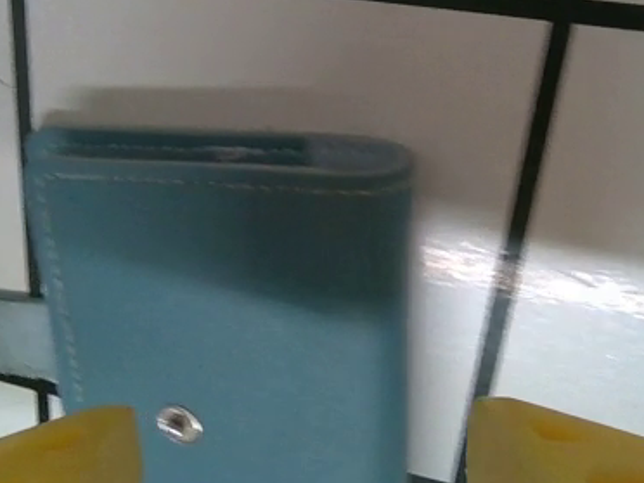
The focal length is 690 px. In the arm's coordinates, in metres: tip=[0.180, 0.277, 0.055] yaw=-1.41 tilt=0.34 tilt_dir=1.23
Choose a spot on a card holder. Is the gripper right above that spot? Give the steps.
Card holder: pixel (236, 319)
Going straight down, the gripper lands at: (347, 339)
Error right in the image: about -0.020 m
Error up in the image: about 0.002 m
Image right, in the arm's axes = (cos(yaw), sin(yaw)) = (cos(-1.41), sin(-1.41)) = (0.160, -0.987)
Image up, in the arm's axes = (-sin(yaw), cos(yaw)) = (0.987, 0.160)
Move = error right * image right + error up * image up = -0.020 * (0.160, -0.987) + 0.002 * (0.987, 0.160) = (-0.001, 0.020) m
Goal = tip + move = (0.180, 0.277) + (-0.001, 0.020) = (0.179, 0.297) m
Length of the move = sqrt((-0.001)^2 + 0.020^2) = 0.02002 m
Lined up (within 0.02 m)? 0.02002 >= 0.02, so no
